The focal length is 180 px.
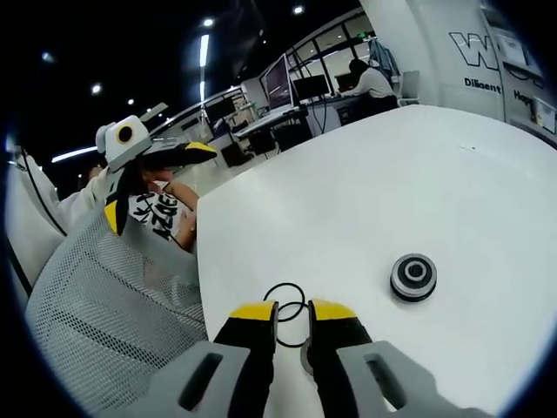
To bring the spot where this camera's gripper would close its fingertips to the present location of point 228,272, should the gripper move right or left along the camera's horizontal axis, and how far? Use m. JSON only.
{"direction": "left", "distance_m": 0.081}

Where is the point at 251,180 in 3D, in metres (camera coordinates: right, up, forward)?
(-0.090, 0.085, 0.461)

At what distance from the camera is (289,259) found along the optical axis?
209mm

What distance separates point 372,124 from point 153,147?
2.139 ft

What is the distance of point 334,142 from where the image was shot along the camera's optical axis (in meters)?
0.496

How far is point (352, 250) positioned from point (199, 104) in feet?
20.118

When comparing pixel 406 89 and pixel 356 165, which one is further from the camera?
pixel 406 89

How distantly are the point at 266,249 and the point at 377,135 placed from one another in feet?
1.448

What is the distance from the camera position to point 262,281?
0.194 metres

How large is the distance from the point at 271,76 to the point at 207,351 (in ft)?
3.158

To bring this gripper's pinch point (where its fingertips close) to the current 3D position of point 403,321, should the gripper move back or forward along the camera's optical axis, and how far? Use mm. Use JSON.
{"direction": "back", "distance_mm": 20}

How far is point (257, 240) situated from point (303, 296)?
0.387 feet

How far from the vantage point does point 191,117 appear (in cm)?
454.5

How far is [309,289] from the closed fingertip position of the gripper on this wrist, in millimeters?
46

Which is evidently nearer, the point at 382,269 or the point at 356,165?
the point at 382,269

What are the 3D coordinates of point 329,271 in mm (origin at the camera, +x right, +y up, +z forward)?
(42, -58, 175)

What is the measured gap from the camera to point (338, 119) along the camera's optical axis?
1864 millimetres

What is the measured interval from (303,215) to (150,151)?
0.254 metres

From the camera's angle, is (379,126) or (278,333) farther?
(379,126)

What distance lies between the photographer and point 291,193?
1.084 feet

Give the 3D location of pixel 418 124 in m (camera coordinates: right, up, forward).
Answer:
(0.434, 0.297, 0.441)

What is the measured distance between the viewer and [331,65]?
300.9cm

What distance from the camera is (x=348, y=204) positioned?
0.818 feet

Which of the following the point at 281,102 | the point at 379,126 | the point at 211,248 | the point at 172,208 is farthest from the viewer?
the point at 281,102

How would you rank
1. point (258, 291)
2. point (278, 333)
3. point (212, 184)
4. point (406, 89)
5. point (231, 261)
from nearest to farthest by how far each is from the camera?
point (278, 333) < point (258, 291) < point (231, 261) < point (406, 89) < point (212, 184)

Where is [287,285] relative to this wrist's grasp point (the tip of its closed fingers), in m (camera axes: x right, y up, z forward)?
(-0.003, -0.012, 0.054)

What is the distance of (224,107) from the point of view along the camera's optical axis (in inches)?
121.30
